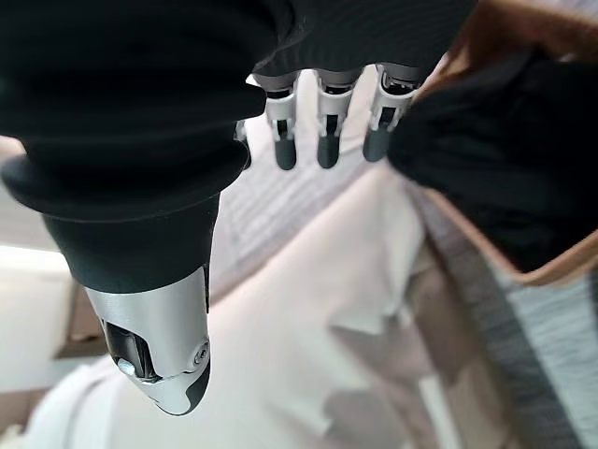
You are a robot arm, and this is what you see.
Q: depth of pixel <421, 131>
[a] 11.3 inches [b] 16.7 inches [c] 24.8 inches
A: [b] 16.7 inches
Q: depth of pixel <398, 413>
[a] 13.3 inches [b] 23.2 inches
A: [a] 13.3 inches
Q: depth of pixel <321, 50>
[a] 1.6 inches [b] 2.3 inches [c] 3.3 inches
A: [c] 3.3 inches
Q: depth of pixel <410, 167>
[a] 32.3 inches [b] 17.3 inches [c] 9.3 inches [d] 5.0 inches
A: [b] 17.3 inches
